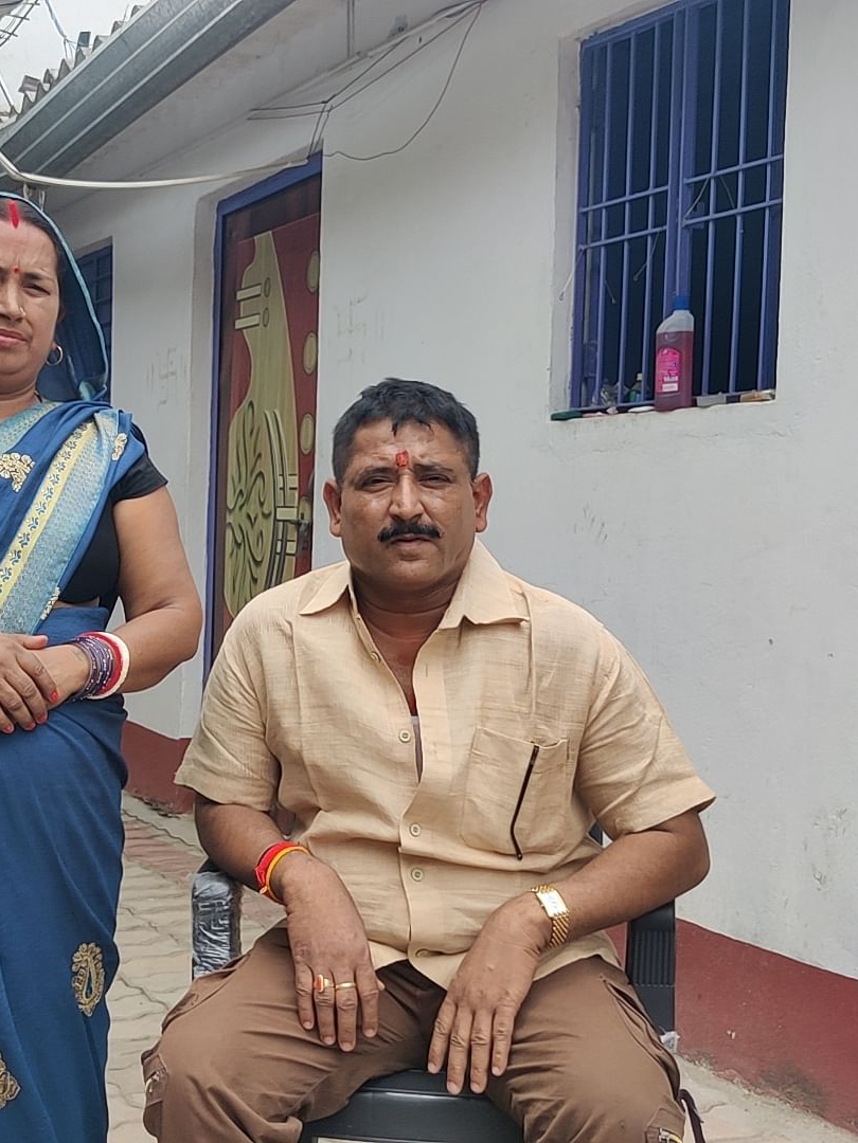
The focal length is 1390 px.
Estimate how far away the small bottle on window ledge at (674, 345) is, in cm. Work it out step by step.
Edge pixels: (677, 295), (675, 409)
Real size ≈ 31.2 cm
Size in pixels = √((677 − 675)² + (409 − 295)²) = 114 px
Depth = focal length × real size ÷ size in pixels = 1390 × 31.2 ÷ 114 = 380.4 cm
